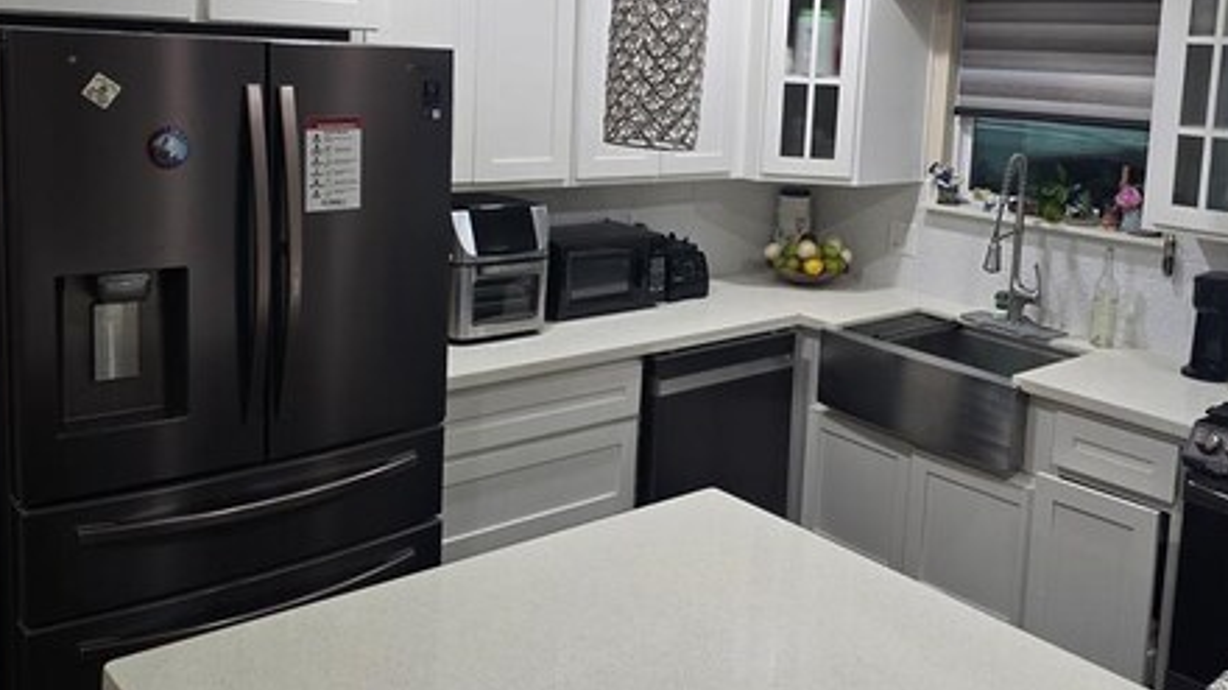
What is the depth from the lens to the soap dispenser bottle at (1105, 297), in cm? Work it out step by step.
Edges: (1107, 247), (1104, 347)
True size across the view ≈ 30.2 cm
Apparent size = √((1107 − 1104)² + (347 − 247)²) = 100 px
Focal length ≈ 1190 px
Depth = focal length × true size ÷ apparent size = 1190 × 30.2 ÷ 100 = 359.4 cm
